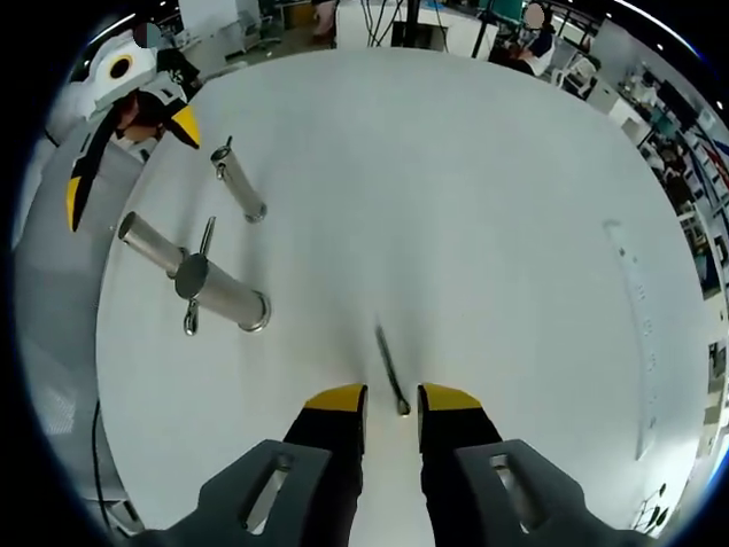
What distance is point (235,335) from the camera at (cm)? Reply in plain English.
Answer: 12.9 cm from the camera.
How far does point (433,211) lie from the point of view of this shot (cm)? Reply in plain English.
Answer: Around 16.0 cm.
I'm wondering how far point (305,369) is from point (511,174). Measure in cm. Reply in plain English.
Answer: Looks like 22.3 cm.
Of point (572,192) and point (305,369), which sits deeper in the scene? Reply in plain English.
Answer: The farther one is point (572,192).
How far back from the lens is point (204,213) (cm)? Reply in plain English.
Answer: Estimated at 16.4 cm.
